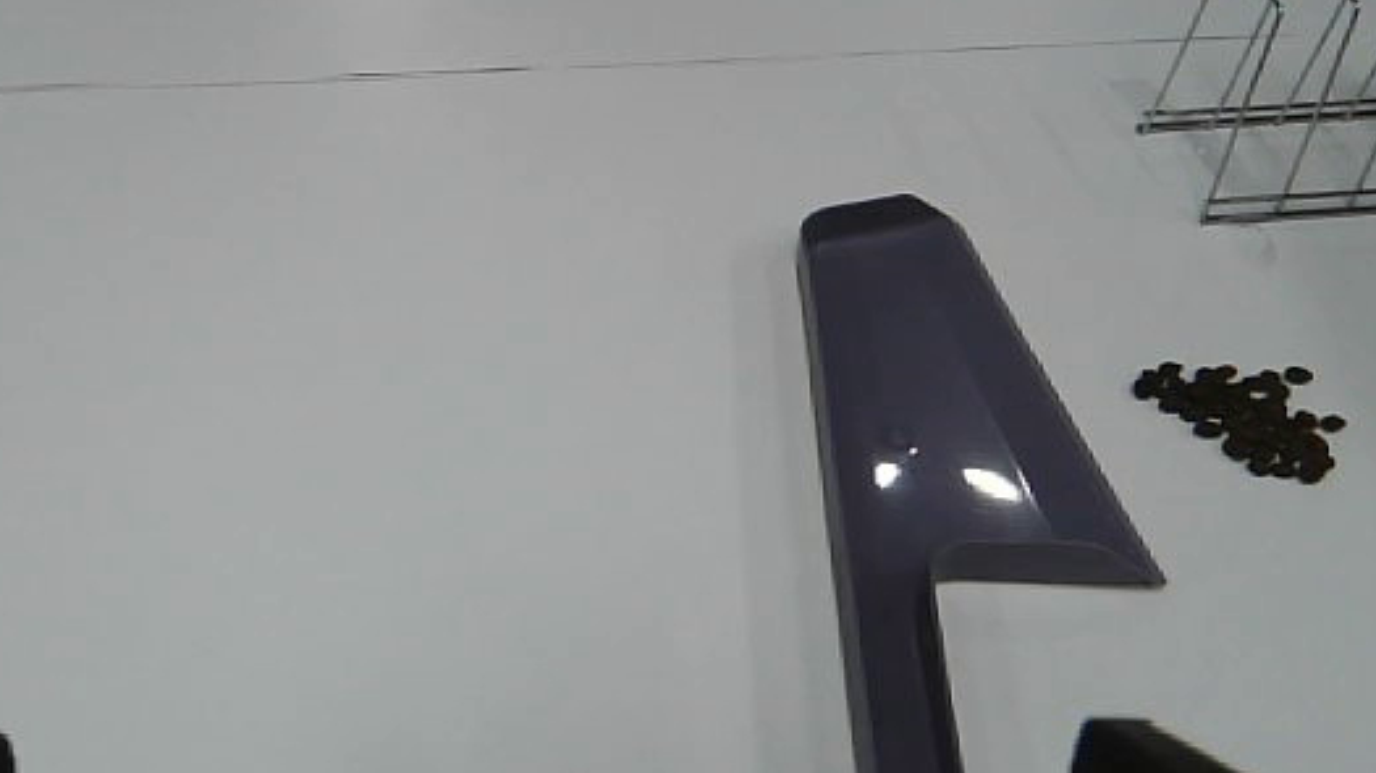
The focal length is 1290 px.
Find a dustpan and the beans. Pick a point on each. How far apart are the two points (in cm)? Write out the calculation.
Dustpan: pixel (942, 425), depth ≈ 49.8 cm
Beans: pixel (1246, 415), depth ≈ 50.9 cm
Gap in the image plane ≈ 12.1 cm
Depth gap = 50.9 - 49.8 = 1.1 cm
Straight-line distance = √(gap in the image plane² + depth gap²) = √(12.1² + 1.1²) = 12.1 cm
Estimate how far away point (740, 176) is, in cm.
60.8
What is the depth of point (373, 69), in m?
0.664
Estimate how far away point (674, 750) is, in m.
0.419
